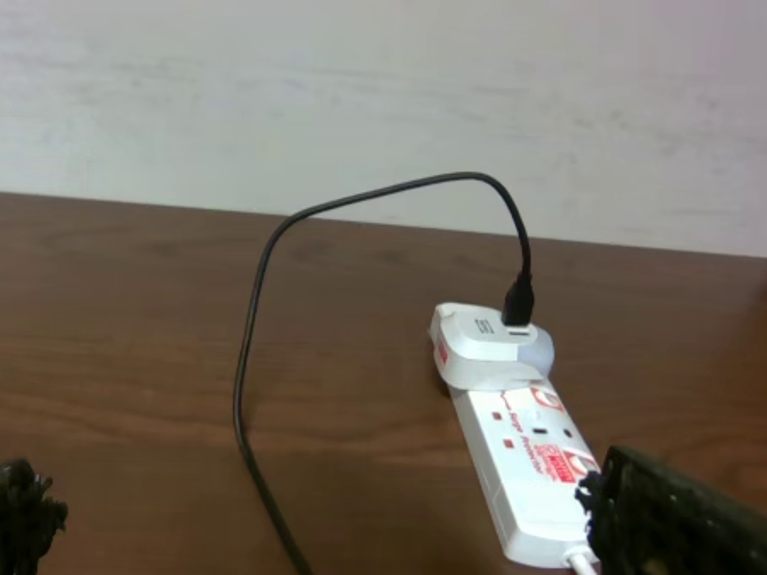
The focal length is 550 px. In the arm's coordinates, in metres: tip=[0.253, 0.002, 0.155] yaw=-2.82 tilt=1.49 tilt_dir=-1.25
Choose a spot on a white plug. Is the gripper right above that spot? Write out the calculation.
White plug: pixel (533, 456)
Going straight down, the gripper lands: below the picture
Gap right in the picture ≈ 0.132 m
Gap up in the picture ≈ 0.157 m
Picture right, in the arm's axes = (cos(yaw), sin(yaw)) = (cos(-2.82), sin(-2.82)) = (-0.949, -0.316)
Picture up, in the arm's axes = (-sin(yaw), cos(yaw)) = (0.316, -0.949)
Move = gap right × picture right + gap up × picture up = 0.132 × (-0.949, -0.316) + 0.157 × (0.316, -0.949) = (-0.076, -0.191) m
New position = tip + move = (0.253, 0.002) + (-0.076, -0.191) = (0.177, -0.189) m
Length of the move = √((-0.076)² + (-0.191)²) = 0.206 m
Lined up (within 0.02 m)? 0.206 ≥ 0.02, so no
